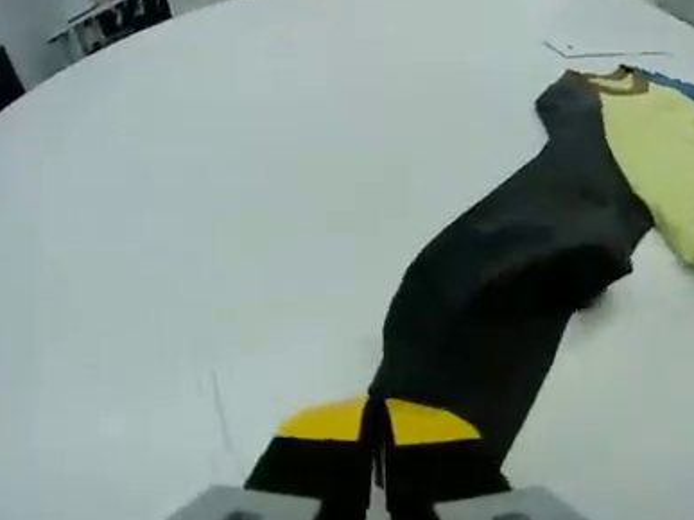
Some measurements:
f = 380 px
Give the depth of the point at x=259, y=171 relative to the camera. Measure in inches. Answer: roughly 11.1 in
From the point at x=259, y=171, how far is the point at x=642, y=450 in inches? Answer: roughly 12.4 in
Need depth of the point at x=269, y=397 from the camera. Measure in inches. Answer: roughly 7.1 in
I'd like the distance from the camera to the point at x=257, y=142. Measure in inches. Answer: roughly 12.1 in
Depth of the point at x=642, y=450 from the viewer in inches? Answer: roughly 5.1 in
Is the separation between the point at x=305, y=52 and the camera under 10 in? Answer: nope
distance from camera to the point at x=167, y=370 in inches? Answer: roughly 7.6 in
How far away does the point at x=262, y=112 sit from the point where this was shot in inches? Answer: roughly 13.2 in
